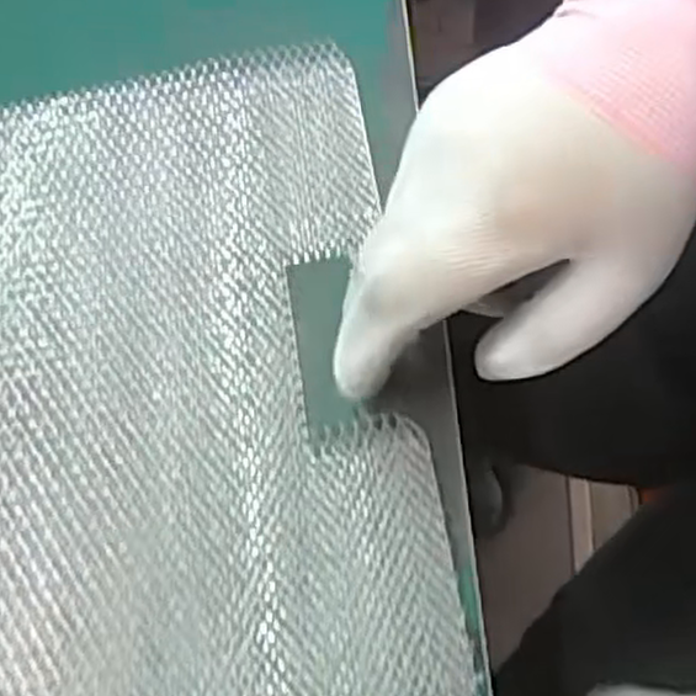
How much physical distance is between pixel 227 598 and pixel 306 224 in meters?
0.139

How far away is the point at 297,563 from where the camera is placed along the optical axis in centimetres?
32.3

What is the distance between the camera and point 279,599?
31.9 centimetres

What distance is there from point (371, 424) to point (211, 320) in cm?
7.3

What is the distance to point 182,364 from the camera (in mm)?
345

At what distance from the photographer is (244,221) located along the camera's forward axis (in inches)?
14.48

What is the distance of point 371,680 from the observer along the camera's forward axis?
1.007ft

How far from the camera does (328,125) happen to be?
0.378 metres

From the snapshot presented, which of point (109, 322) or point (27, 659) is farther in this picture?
point (109, 322)

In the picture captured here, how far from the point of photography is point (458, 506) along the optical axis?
325 millimetres

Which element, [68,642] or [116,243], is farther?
[116,243]

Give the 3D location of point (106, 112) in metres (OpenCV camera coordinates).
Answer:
(-0.100, -0.098, 0.380)

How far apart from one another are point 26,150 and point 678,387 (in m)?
0.332

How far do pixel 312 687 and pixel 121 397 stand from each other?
0.117 m

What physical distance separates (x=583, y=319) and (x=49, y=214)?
21.5 centimetres

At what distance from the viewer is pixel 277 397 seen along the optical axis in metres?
0.340

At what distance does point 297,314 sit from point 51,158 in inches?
4.87

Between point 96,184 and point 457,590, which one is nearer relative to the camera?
point 457,590

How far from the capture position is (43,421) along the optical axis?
1.118ft

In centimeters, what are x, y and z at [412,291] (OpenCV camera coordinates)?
(1.8, -1.7, 26.8)

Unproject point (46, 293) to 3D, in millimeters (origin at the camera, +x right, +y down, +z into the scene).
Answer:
(-115, -21, 358)
